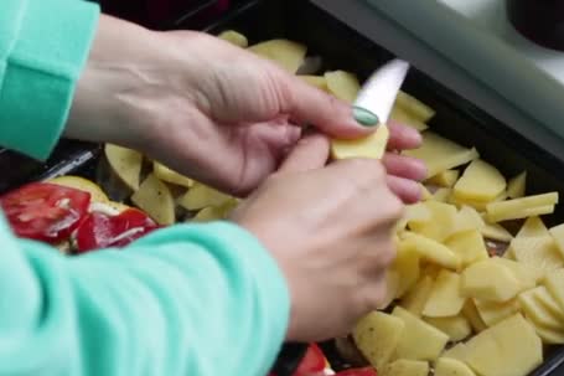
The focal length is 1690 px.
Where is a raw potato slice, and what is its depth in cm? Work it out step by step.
Pixel: (505, 351)
Edges: (471, 367), (538, 336)
Span in pixels = √((538 - 471)² + (367 - 336)²) = 74 px
Real span ≈ 4.5 cm
Distance from the camera = focal length · real span / span in pixels = 1690 · 4.5 / 74 = 102.8 cm
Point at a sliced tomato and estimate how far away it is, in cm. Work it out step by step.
Pixel: (113, 230)
Edges: (76, 237), (154, 221)
Span in pixels = √((154 - 76)² + (237 - 221)²) = 80 px
Real span ≈ 5.0 cm
Distance from the camera = focal length · real span / span in pixels = 1690 · 5.0 / 80 = 105.6 cm
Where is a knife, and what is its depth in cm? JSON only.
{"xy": [363, 148], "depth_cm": 99.3}
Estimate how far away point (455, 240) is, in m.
1.087
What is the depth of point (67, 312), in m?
0.758
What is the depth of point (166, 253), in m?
0.811
